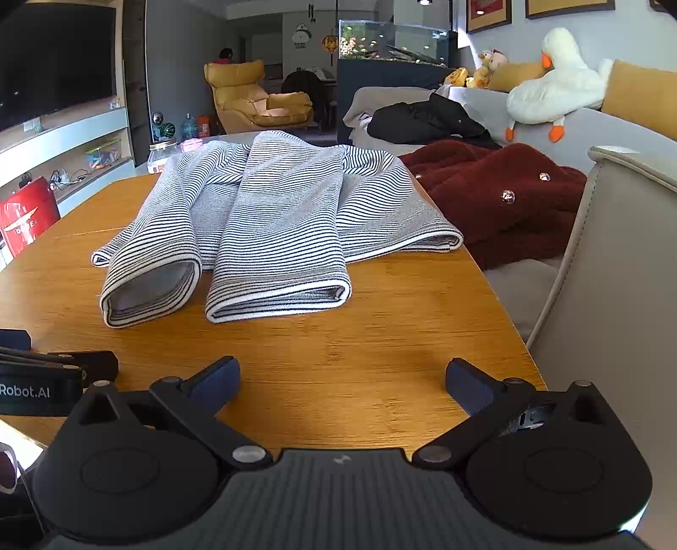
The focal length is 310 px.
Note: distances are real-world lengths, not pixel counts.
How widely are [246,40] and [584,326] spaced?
275.85 inches

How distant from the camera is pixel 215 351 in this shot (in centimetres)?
16.7

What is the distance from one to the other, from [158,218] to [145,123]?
3374 mm

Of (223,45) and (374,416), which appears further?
(223,45)

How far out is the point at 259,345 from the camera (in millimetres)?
174

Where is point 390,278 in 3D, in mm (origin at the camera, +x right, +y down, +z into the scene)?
(35, -7, 228)

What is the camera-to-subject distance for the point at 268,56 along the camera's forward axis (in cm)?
487.2

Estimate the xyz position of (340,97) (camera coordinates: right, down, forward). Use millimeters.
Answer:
(-15, -1470, 2129)

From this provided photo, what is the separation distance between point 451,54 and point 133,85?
293.7 cm

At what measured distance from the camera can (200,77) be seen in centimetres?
356.4

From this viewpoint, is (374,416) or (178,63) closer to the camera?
(374,416)

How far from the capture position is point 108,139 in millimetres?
2043

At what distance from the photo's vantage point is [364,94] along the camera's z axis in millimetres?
2010

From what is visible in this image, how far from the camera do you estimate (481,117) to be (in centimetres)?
138.7

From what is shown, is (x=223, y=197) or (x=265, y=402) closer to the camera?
(x=265, y=402)

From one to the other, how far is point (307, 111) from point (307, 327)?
2.636 meters

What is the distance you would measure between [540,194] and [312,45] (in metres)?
6.250

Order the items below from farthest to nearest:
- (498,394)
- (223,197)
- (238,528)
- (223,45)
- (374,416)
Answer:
1. (223,45)
2. (223,197)
3. (374,416)
4. (498,394)
5. (238,528)

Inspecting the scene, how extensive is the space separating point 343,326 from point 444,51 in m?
2.762

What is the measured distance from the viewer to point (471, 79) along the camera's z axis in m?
1.722

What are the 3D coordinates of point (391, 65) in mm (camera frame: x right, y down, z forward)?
(376, -1708, 1976)

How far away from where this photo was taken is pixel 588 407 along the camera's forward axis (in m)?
0.066

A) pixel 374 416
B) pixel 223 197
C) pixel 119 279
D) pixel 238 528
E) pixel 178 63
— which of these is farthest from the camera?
pixel 178 63
